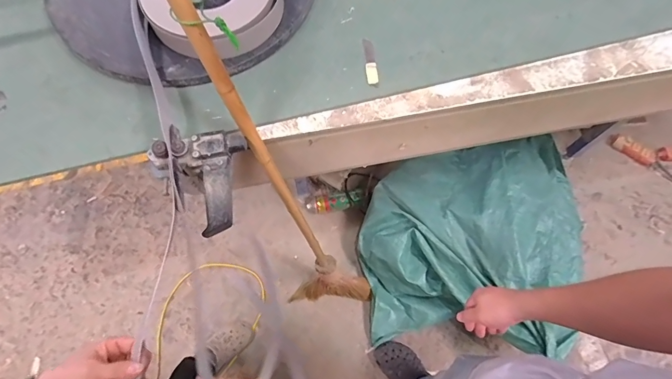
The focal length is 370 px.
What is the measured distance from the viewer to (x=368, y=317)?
1.235m

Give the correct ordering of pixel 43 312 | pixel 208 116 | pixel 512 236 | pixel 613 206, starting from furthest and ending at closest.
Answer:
pixel 613 206
pixel 43 312
pixel 512 236
pixel 208 116

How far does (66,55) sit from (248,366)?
3.130 feet

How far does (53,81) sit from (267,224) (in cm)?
83.7

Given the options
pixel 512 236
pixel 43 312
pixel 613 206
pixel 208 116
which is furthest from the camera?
pixel 613 206

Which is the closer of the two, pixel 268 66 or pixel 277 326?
pixel 268 66

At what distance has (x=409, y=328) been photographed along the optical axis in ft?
3.957

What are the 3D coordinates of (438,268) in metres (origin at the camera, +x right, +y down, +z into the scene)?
(0.310, 0.237, 1.128)

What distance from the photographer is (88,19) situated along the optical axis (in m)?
0.654

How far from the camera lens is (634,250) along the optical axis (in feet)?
4.362

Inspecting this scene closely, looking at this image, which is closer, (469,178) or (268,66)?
(268,66)

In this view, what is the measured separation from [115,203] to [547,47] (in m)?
1.523

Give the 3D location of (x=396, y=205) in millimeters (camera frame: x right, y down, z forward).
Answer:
(198, 53, 1219)

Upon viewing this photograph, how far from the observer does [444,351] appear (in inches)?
48.15

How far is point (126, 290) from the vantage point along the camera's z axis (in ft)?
4.137

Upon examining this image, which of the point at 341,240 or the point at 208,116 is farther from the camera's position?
the point at 341,240

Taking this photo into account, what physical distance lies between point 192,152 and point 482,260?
86.5 cm

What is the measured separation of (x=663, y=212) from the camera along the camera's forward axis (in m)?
1.399

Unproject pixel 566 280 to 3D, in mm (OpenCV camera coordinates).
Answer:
(658, 259, 1069)

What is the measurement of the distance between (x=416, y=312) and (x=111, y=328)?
0.978m

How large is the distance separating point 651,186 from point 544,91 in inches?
45.36

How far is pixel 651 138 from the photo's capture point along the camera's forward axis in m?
1.443

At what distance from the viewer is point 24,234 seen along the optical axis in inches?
51.46
